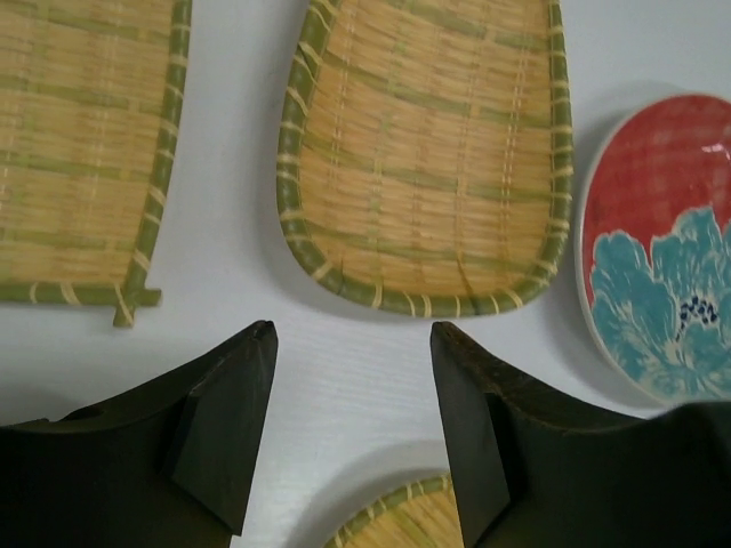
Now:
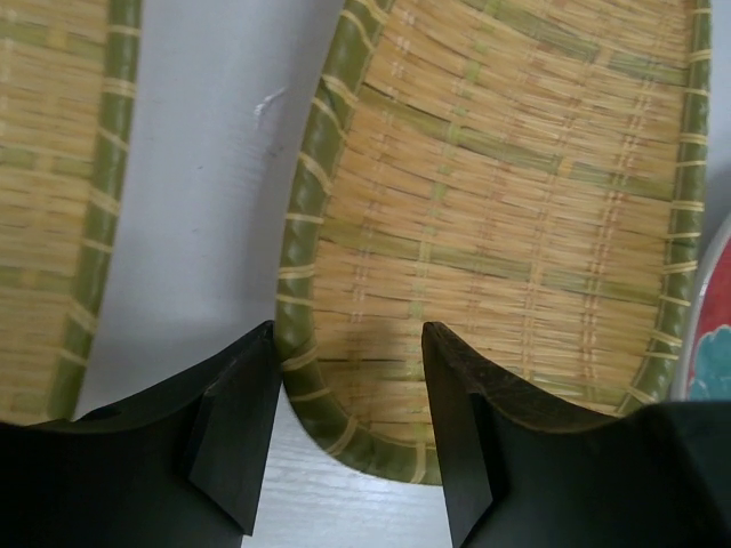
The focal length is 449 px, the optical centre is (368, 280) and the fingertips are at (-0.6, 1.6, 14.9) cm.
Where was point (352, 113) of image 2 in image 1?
[319, 68]
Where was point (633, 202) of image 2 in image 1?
[525, 132]
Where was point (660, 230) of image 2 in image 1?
[545, 148]
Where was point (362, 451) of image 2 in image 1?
[337, 278]
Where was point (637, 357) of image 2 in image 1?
[539, 239]
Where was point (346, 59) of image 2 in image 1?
[313, 34]
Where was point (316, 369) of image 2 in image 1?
[304, 225]
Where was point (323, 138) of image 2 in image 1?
[302, 79]
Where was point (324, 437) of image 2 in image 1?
[309, 266]
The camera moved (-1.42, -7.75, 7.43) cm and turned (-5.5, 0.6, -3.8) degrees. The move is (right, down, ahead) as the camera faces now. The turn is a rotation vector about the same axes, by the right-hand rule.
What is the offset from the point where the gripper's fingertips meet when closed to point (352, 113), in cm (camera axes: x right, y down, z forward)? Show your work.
Match in image 1: (319, 68)
Lens distortion: small
With the camera's turn undone = (319, 68) rotated by (5.5, -0.6, 3.8) degrees = (328, 9)
Shift in y = 9 - 113 = -104 px
Pixels from centre = 9 - 280 = -271 px
Depth = (focal length * move down - pixels from centre * move ahead) / shift = (449 * (-7.75) - (-271) * 7.43) / (-104) = (-3479.75 - (-2013.53)) / (-104) = -1466.22 / (-104) = 14.1 cm
Right of the camera = (x - centre x) * depth / focal length = (352 - 368) * 14.1 / 449 = -0.5 cm
Down from the camera = (y - centre y) * depth / focal length = (113 - 280) * 14.1 / 449 = -5.2 cm
From the fingertips = (right, down, depth) - fingertips = (-0.5, -5.2, 14.1) - (-0.6, 1.6, 14.9) = (0.1, -6.8, -0.8) cm
If I closed now, would that point be between the fingertips? no
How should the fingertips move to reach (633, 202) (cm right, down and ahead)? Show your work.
Match in image 1: (525, 132)
Lens distortion: small
With the camera's turn undone = (525, 132) rotated by (5.5, -0.6, 3.8) degrees = (537, 94)
Shift in y = 94 - 202 = -108 px
Pixels from centre = 94 - 280 = -186 px
Depth = (focal length * move down - pixels from centre * move ahead) / shift = (449 * (-7.75) - (-186) * 7.43) / (-108) = (-3479.75 - (-1381.98)) / (-108) = -2097.77 / (-108) = 19.4 cm
Right of the camera: about 11.6 cm
Down from the camera: about -3.4 cm
From the fingertips = (right, down, depth) - fingertips = (11.6, -3.4, 19.4) - (-0.6, 1.6, 14.9) = (12.2, -5.0, 4.5) cm
If I closed now, would that point be between the fingertips? no
